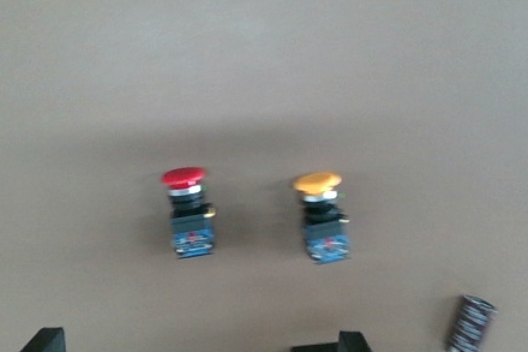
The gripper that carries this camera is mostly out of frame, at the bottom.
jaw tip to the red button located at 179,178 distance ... 26.0 cm
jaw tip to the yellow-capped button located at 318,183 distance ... 27.4 cm
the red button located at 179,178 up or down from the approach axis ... up
